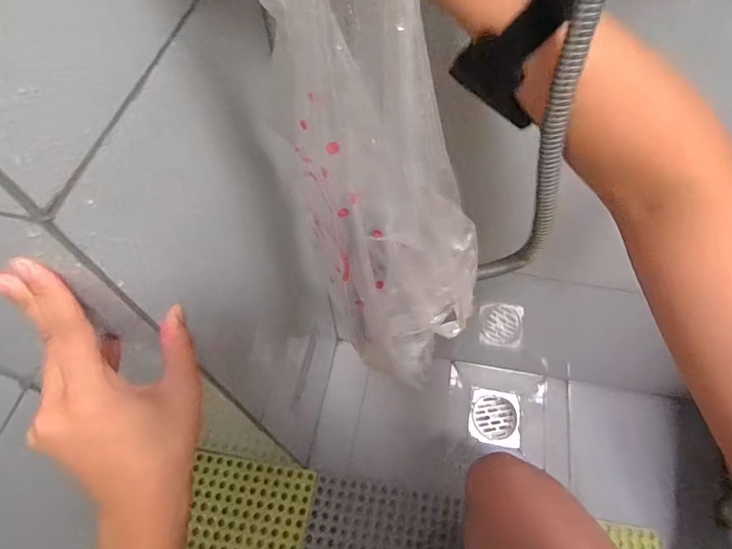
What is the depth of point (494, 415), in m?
0.929
